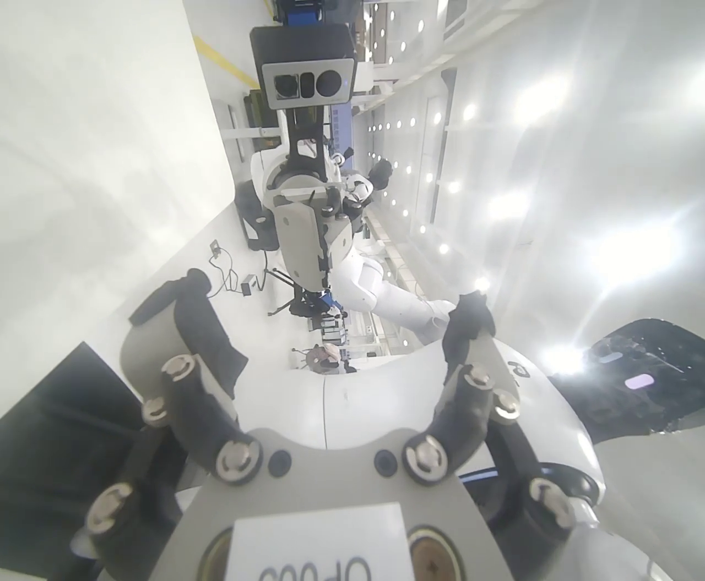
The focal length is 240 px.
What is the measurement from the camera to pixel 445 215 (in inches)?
260.85

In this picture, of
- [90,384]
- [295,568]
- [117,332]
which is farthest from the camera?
[117,332]

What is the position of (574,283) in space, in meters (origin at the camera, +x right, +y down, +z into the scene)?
(3.973, -0.097, 4.141)

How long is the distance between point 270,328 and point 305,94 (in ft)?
10.993

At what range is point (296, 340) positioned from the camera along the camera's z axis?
196.34 inches

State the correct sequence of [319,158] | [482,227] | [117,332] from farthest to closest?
[482,227]
[117,332]
[319,158]

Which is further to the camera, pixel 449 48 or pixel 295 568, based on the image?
pixel 449 48

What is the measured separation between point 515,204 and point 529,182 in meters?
0.429

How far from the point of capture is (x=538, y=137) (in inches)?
174.85

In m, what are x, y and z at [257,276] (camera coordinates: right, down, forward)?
(-0.954, -0.144, 2.861)

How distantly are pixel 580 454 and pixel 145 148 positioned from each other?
0.773m

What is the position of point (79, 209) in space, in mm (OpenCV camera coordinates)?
(-268, -82, 253)

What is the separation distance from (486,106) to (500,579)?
7.245m

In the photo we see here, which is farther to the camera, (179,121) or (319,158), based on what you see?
(179,121)

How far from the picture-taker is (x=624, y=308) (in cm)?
361.3

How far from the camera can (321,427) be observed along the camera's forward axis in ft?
1.359

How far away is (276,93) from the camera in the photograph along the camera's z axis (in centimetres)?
16.9

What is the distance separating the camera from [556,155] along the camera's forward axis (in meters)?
4.228

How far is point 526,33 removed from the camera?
4484 mm

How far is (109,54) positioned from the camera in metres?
0.304

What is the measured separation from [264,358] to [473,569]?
10.453ft

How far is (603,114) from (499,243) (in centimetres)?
236.3

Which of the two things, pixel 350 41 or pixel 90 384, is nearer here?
pixel 350 41
